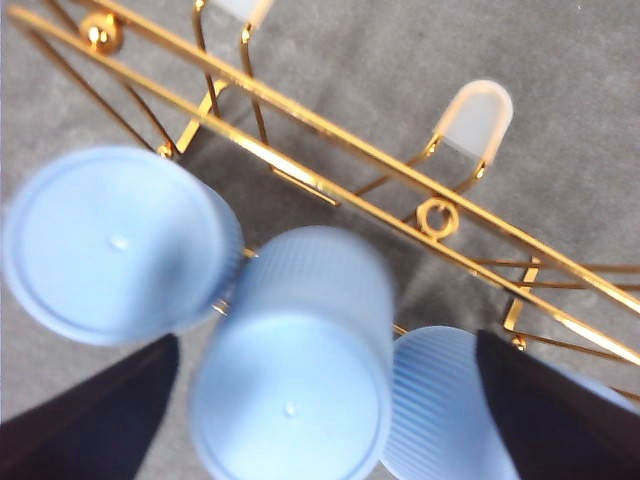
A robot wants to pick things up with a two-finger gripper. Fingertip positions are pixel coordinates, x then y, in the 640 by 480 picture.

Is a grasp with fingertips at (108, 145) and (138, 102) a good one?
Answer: No

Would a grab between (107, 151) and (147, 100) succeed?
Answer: No

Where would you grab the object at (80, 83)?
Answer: [[73, 118], [119, 75]]

